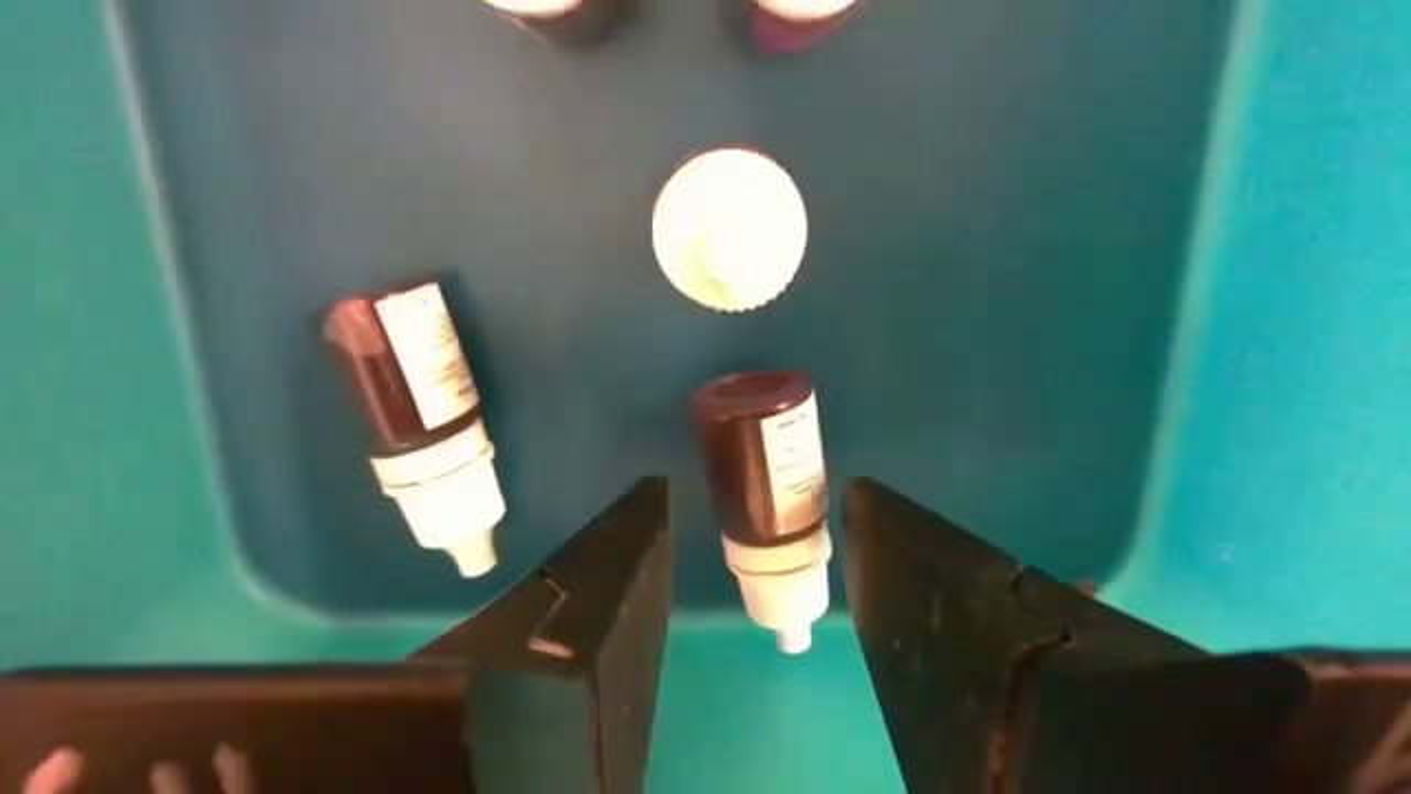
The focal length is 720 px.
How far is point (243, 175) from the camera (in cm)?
11.1
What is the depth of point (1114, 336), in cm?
12.0
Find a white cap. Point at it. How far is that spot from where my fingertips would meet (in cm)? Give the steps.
Where the fingertips would meet: at (769, 518), depth ≈ 10.9 cm
White cap: at (728, 217), depth ≈ 7.7 cm
Forward = object depth - fingertip depth = 7.7 - 10.9 = -3.2 cm
Right of the fingertips ≈ -0.7 cm
Down from the fingertips ≈ -3.8 cm
Straight-line distance = √(forward² + right² + down²) = √((-3.2)² + (-0.7)² + (-3.8)²) = 5.0 cm
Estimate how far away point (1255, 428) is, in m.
0.115
